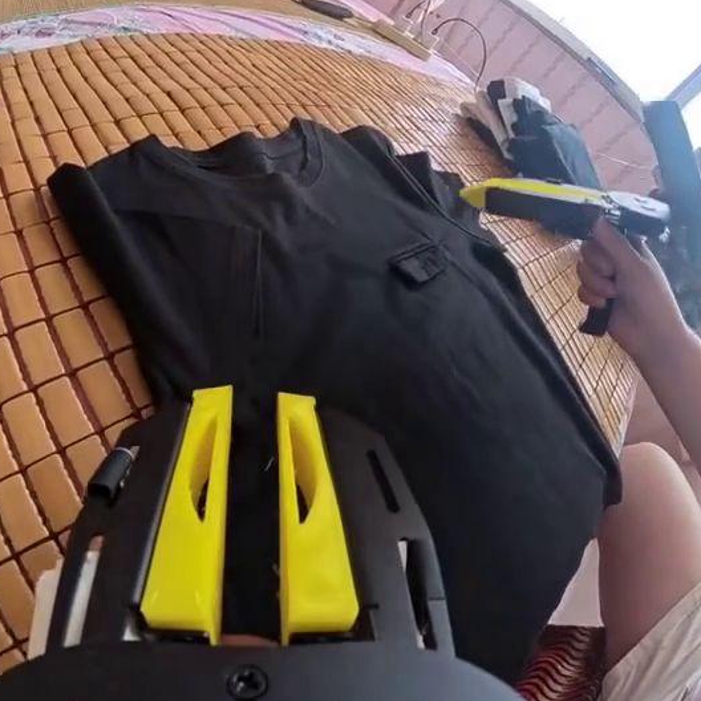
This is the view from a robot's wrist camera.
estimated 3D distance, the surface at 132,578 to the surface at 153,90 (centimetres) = 40.9
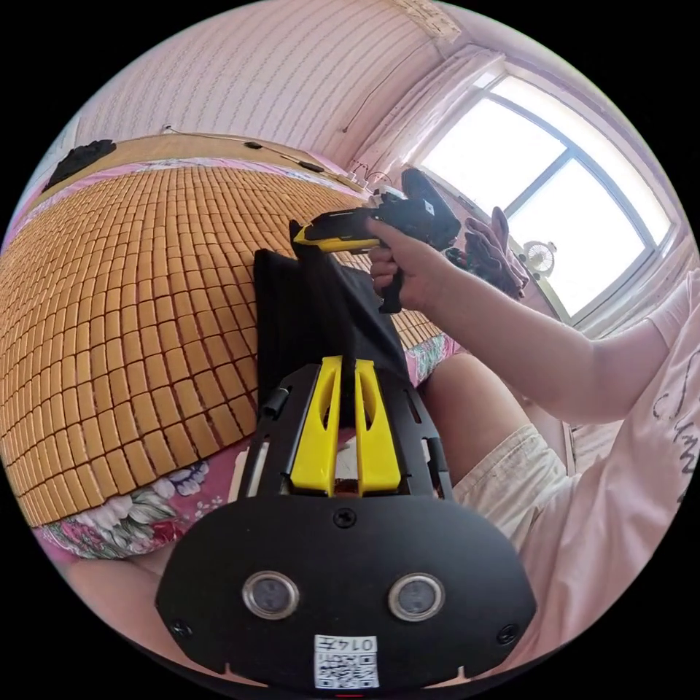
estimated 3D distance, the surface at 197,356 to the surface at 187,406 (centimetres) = 4.9
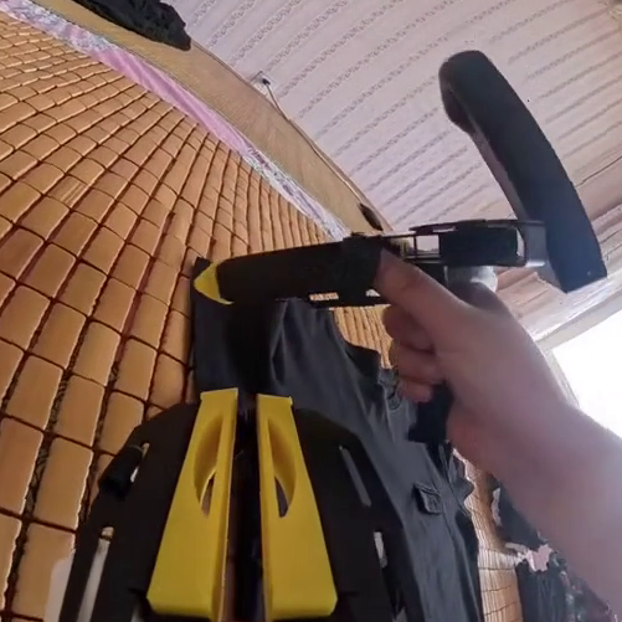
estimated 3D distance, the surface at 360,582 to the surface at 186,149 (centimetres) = 44.3
